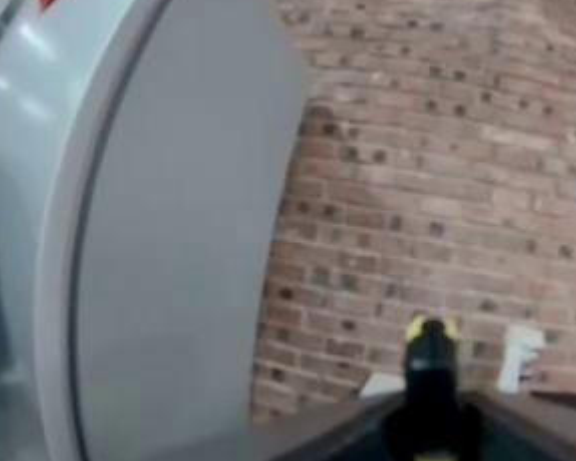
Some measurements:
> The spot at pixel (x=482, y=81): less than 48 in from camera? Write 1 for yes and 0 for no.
1
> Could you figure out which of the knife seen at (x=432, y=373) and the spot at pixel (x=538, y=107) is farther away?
the spot at pixel (x=538, y=107)
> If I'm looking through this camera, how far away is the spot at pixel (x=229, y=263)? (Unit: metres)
0.647 m
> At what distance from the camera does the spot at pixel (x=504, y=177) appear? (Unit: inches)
24.4 in
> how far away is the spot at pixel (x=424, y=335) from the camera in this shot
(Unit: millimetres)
81 mm
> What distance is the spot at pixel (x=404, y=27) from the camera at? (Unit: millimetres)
798 mm
